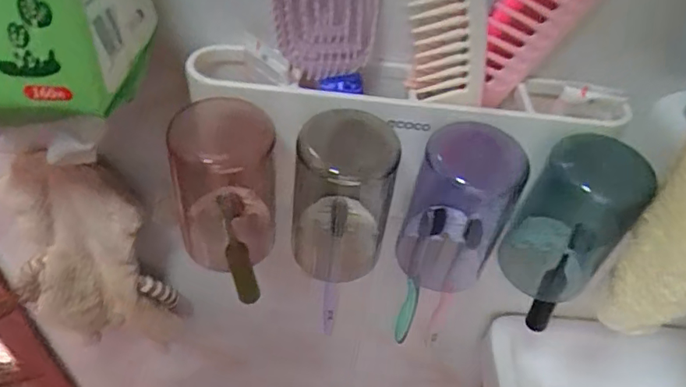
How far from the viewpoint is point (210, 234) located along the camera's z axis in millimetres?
391

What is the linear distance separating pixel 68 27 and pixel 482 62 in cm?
24.5

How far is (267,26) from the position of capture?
364mm

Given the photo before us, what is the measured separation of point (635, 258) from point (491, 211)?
8.9cm

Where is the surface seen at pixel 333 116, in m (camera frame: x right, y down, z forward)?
(-0.006, -0.051, 0.333)

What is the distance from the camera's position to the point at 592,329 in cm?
57.6

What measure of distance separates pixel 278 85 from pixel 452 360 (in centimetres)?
49.2

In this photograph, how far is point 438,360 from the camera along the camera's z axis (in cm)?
68.2

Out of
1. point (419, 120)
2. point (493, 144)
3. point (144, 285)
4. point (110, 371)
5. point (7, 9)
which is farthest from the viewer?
point (110, 371)

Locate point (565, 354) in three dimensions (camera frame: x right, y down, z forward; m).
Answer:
(0.260, 0.188, 0.590)

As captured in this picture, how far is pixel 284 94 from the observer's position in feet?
1.08

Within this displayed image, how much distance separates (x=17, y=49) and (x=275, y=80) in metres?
0.15

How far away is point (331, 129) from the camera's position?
0.33 metres

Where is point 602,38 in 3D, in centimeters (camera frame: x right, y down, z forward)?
(17.7, -10.6, 34.5)

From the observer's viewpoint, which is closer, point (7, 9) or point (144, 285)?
point (7, 9)

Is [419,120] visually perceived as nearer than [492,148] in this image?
No

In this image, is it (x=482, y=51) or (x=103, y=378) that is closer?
(x=482, y=51)

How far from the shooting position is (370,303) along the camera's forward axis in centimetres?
58.1

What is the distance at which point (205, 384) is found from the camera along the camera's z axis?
0.81 meters

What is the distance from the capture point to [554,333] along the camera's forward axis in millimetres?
587

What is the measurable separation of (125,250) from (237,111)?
0.26 m

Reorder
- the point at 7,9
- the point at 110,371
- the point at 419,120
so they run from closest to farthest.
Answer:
the point at 7,9 → the point at 419,120 → the point at 110,371

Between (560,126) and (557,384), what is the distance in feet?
1.28
